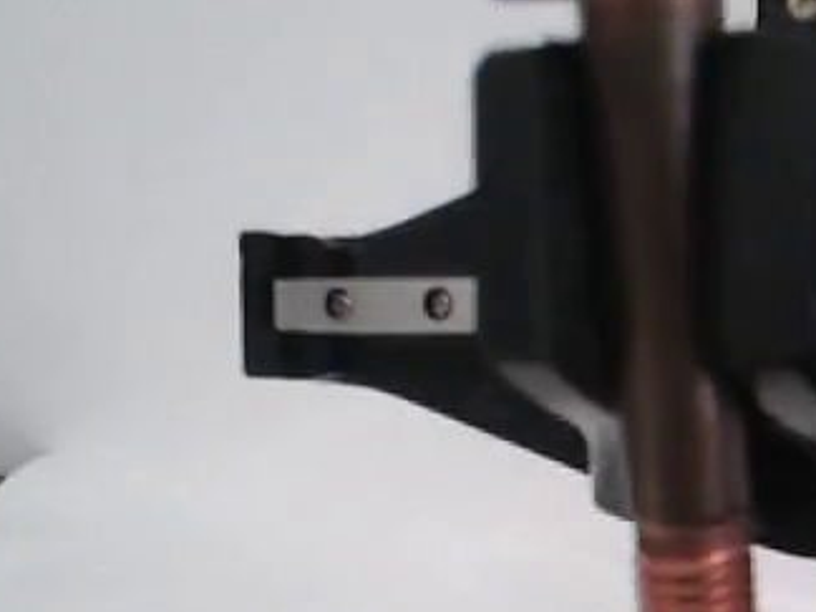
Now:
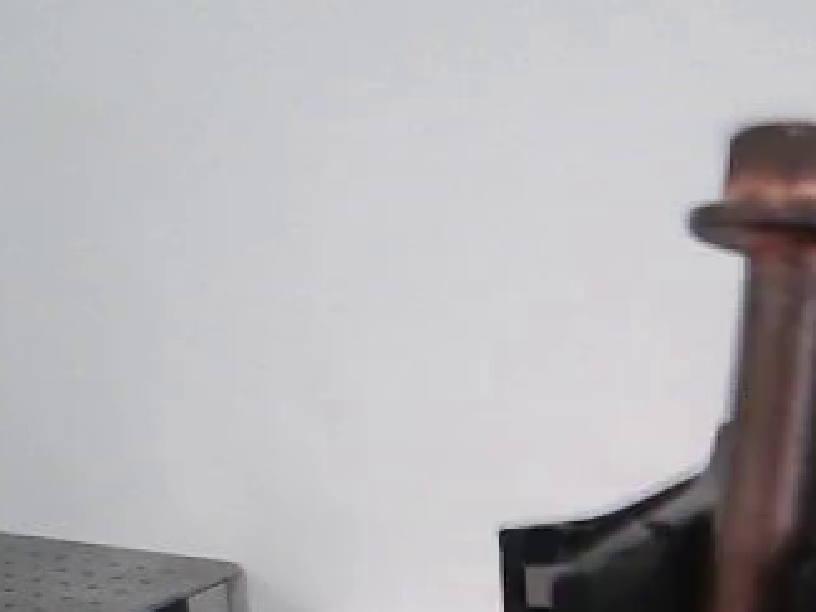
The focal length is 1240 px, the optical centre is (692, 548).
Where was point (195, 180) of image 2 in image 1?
out of view
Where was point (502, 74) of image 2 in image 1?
out of view
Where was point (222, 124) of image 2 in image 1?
out of view
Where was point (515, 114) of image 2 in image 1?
out of view
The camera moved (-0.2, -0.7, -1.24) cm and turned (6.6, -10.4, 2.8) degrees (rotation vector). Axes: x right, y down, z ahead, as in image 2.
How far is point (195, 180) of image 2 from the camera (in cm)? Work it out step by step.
In image 1: out of view, so can't triangulate
Depth by eye ≈ 82.2 cm
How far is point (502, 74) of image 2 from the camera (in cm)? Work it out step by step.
In image 1: out of view, so can't triangulate
Depth by eye ≈ 74.8 cm
